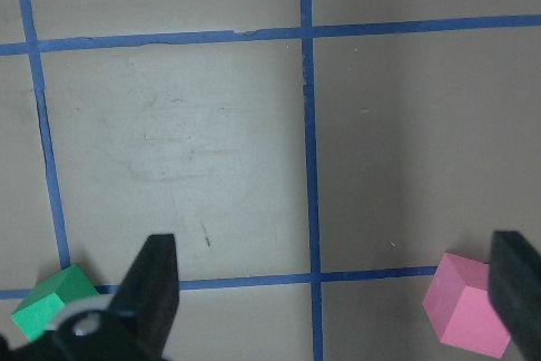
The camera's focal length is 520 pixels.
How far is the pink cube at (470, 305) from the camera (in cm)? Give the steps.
Physical size ~ 8.3 cm
Edge pixels: (458, 348), (483, 261)
Apparent size = sqrt((483 - 458)**2 + (348 - 261)**2) = 91 px
Depth = focal length * physical size / apparent size = 520 * 8.3 / 91 = 47.4 cm
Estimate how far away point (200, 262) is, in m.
0.504
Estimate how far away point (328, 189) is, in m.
0.490
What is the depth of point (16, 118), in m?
0.468
